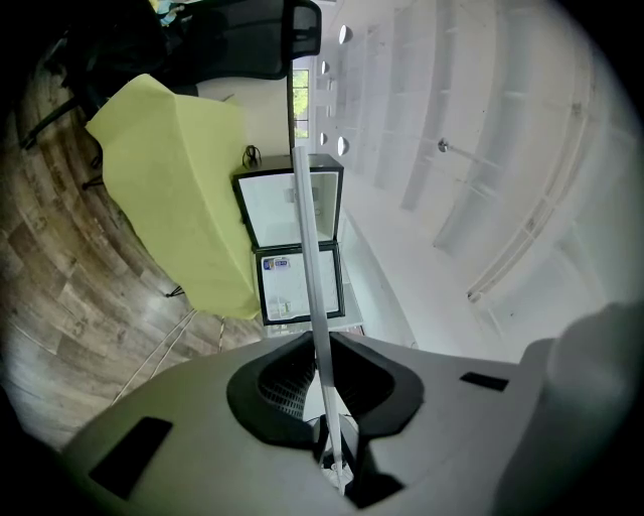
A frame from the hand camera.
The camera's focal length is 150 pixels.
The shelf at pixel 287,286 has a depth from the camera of 30 in.
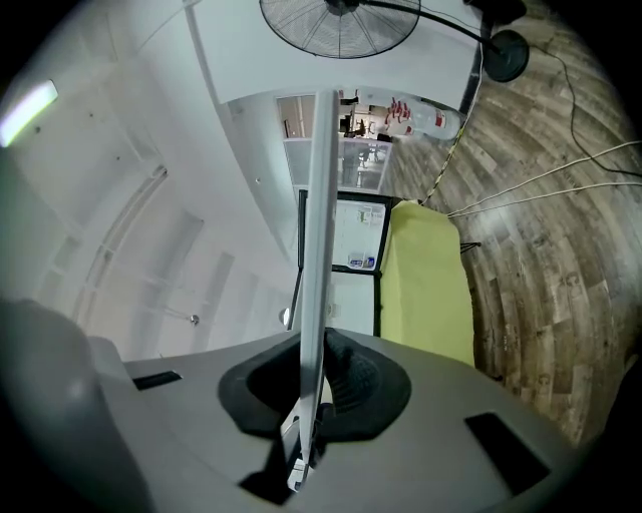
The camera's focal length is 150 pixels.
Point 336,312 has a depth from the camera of 38 in.
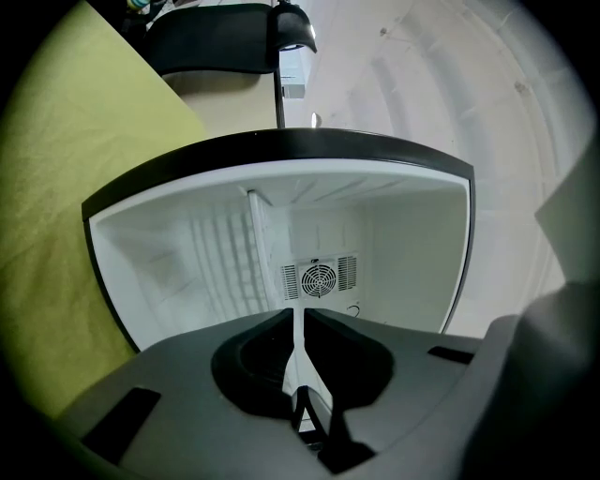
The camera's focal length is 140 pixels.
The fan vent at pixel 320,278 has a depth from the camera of 12 in.
